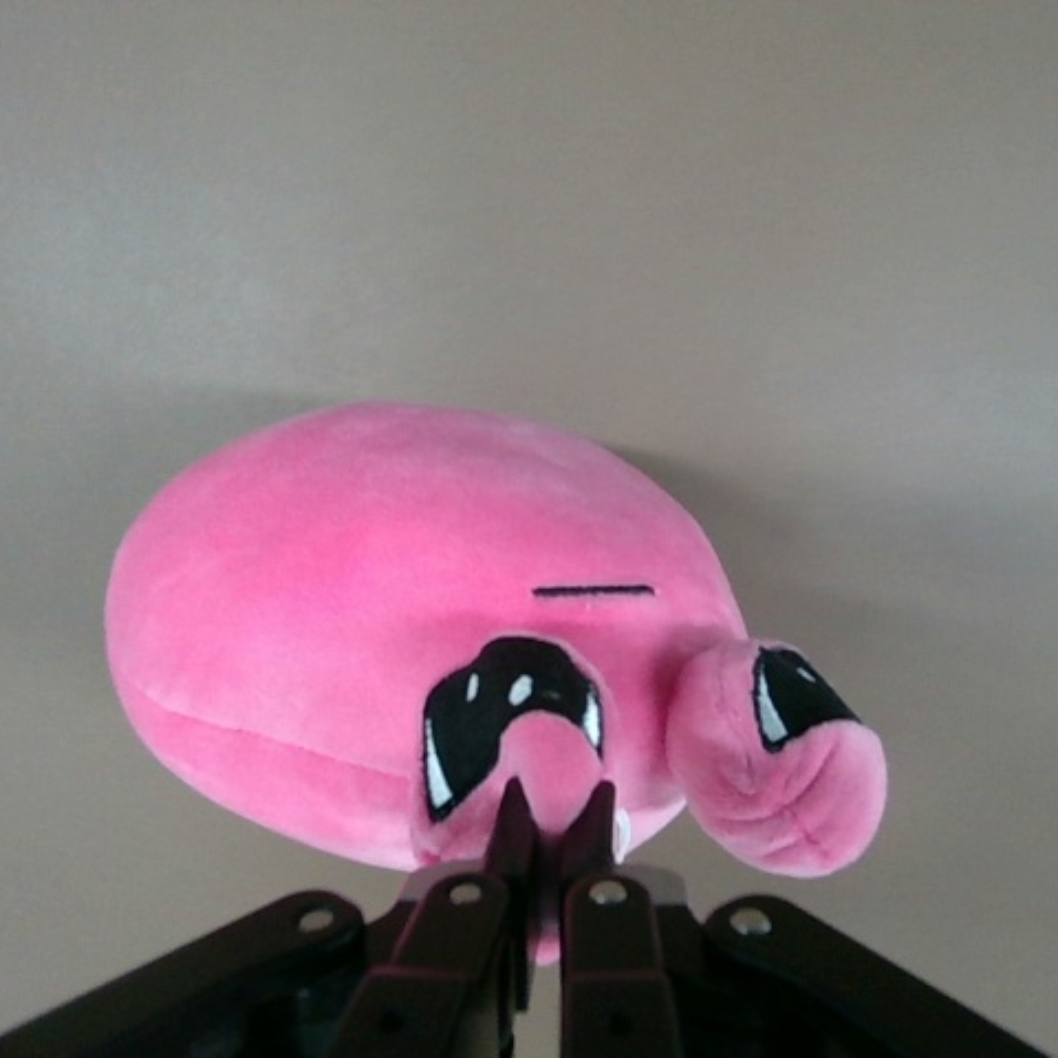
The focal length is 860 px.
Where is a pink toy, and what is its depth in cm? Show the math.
Position in the image: (386, 611)
Opposite edges: (108, 631), (772, 642)
Span in the image = √((772 - 108)² + (642 - 631)²) = 664 px
Real span ≈ 18.0 cm
Depth = focal length × real span / span in the image = 860 × 18.0 / 664 = 23.3 cm
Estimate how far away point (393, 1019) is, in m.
0.09
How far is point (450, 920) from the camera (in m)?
0.11
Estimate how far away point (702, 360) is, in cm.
37.8
